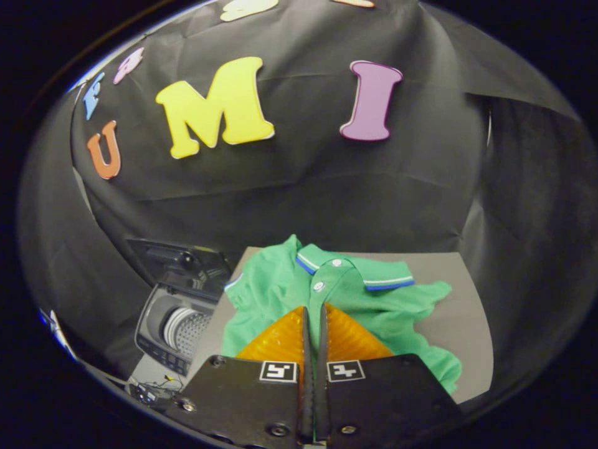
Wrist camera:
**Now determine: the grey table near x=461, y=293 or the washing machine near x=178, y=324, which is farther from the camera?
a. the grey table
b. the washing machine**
b

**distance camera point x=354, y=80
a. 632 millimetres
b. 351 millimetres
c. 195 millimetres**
b

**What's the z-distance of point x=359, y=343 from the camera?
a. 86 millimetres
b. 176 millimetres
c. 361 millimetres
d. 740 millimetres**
a

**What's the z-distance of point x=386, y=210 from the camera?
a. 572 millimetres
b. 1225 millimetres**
a

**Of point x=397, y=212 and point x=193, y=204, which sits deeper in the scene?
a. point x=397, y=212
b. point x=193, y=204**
b

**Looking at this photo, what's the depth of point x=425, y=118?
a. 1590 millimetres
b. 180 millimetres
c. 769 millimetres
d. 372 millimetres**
d

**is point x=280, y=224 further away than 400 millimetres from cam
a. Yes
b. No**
a

